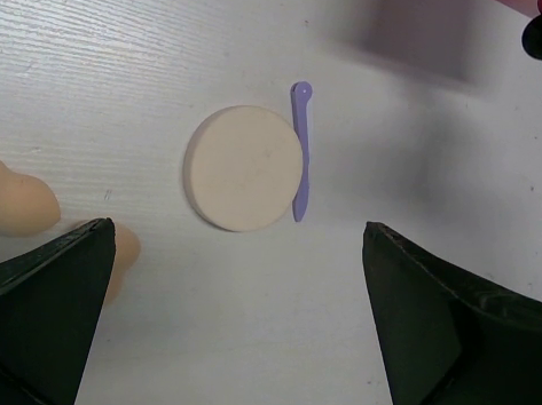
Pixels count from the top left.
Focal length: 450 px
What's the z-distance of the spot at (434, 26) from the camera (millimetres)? 395
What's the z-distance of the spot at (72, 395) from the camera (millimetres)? 119
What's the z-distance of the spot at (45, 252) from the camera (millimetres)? 109
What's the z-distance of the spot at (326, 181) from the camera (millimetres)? 362
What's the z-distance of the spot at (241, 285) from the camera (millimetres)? 338
